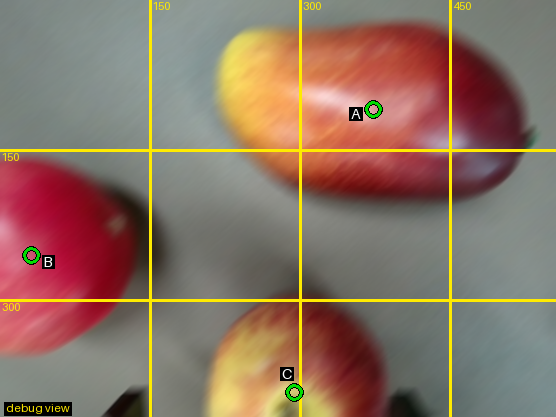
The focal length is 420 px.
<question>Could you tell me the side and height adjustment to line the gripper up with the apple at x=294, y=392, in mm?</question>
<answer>10 right / 16 up</answer>
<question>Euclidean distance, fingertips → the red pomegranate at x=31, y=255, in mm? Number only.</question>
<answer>104</answer>
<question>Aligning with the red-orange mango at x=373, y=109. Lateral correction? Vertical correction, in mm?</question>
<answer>37 right / 115 up</answer>
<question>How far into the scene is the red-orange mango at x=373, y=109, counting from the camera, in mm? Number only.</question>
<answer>142</answer>
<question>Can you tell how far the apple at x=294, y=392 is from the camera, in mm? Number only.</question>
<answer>148</answer>
